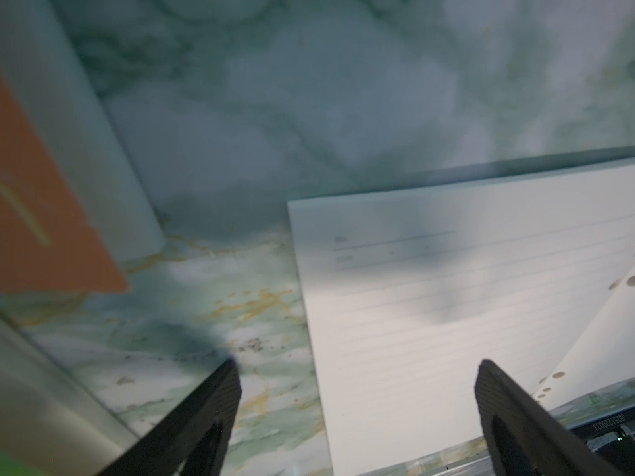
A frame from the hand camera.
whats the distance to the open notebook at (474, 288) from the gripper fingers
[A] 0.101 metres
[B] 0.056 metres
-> [B] 0.056 metres
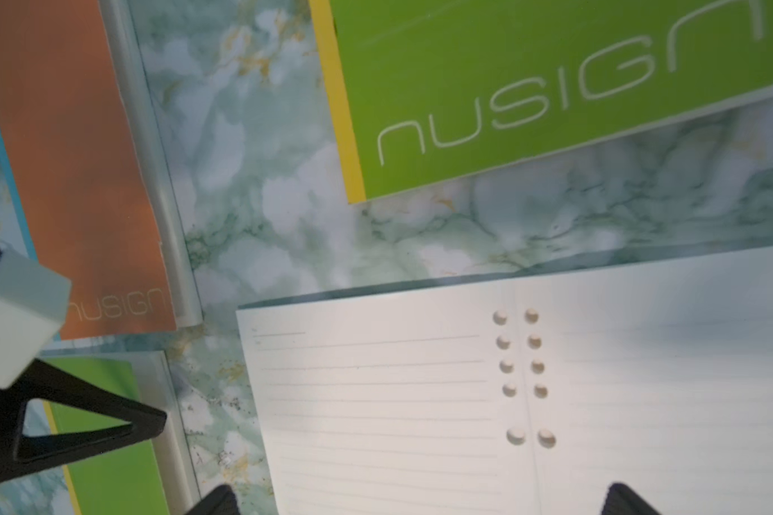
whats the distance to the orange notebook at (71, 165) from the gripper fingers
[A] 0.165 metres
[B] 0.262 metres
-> [B] 0.262 metres
